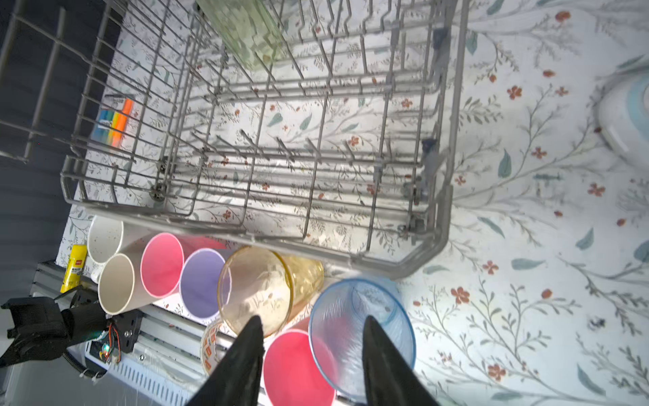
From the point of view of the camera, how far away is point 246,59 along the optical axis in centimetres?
35.5

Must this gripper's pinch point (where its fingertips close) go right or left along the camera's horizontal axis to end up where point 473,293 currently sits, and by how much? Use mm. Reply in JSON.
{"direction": "right", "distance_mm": 192}

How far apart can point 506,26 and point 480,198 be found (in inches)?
8.81

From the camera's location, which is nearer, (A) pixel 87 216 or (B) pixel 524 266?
(B) pixel 524 266

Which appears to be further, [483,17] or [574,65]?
[483,17]

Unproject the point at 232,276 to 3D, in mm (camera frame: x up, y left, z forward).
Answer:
(-80, 88, 249)

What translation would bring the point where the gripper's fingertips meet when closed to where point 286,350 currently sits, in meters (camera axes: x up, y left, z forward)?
(-0.120, 0.030, 0.177)

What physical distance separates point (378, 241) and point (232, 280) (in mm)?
194

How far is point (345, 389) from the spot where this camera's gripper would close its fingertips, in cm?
13.8

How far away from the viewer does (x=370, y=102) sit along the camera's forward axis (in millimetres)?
354

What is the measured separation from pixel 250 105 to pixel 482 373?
1.638 feet

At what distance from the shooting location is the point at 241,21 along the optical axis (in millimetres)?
300

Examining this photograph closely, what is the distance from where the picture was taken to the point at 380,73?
0.354 m

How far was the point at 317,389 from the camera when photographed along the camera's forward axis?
0.258 metres

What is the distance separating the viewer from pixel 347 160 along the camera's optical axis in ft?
1.133

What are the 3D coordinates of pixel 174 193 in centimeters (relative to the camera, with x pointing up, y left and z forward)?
(0.7, 27.8, 46.0)

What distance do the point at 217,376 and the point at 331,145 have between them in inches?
13.06

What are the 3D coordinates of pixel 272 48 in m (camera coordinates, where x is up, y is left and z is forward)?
(0.223, 0.064, 0.363)

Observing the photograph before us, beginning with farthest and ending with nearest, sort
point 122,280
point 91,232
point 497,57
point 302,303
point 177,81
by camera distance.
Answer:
point 177,81 > point 91,232 > point 122,280 > point 497,57 > point 302,303

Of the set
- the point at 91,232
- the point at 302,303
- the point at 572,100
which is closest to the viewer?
the point at 302,303

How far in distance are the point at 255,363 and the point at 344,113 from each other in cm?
34.9

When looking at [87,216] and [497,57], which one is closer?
[497,57]

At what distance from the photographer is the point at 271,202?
1.255ft

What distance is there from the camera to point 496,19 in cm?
31.2

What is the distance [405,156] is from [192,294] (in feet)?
1.099

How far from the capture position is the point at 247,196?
0.391 metres

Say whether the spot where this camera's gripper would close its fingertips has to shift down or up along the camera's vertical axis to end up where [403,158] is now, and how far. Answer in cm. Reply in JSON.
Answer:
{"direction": "up", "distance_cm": 10.3}
